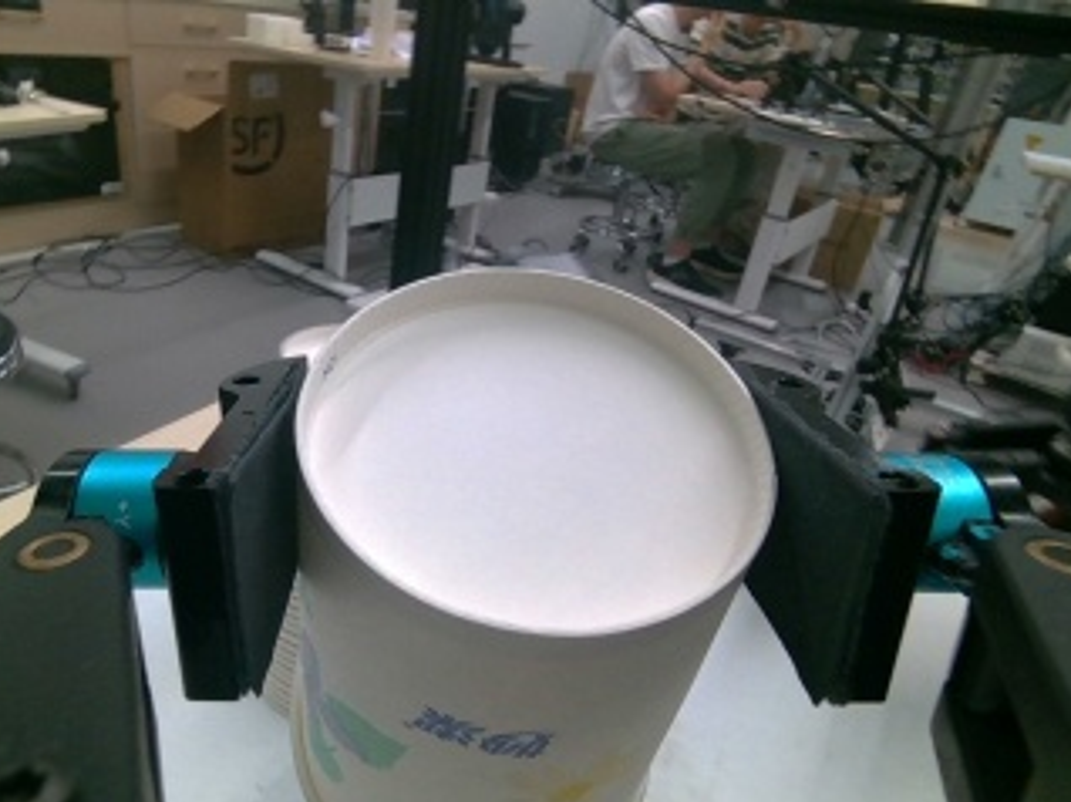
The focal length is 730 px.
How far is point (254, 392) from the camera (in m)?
0.094
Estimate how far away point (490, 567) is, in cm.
7.9
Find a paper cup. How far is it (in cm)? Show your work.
Location: (540, 486)
Edge pixels: (299, 537), (754, 543)
Size in the image = √((754 − 299)² + (543 − 537)²) = 455 px
Physical size ≈ 5.1 cm
Distance from the camera = focal length × physical size ÷ size in the image = 730 × 5.1 ÷ 455 = 8.2 cm
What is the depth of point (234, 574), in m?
0.075
